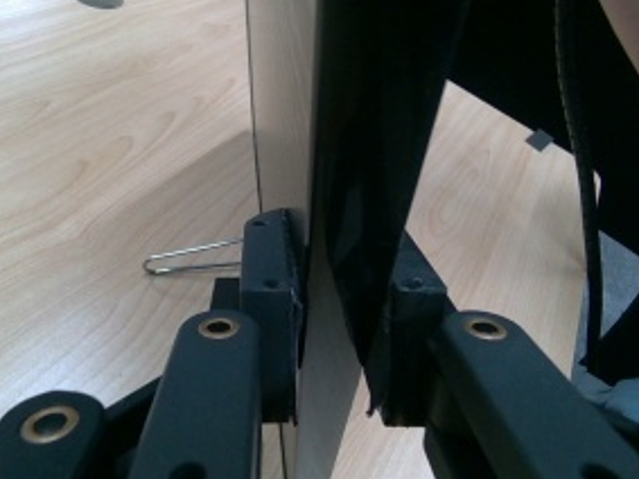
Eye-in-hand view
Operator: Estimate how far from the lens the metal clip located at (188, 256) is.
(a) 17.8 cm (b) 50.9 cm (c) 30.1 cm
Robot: (c)
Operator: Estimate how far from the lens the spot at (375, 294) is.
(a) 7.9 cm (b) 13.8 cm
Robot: (a)
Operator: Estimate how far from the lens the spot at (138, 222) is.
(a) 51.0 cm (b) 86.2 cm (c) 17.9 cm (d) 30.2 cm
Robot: (d)
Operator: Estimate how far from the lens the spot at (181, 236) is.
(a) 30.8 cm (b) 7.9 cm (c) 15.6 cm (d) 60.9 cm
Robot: (a)
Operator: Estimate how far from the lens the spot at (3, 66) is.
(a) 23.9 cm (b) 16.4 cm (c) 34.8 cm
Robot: (c)
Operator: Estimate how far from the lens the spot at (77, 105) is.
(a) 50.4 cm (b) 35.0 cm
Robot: (b)
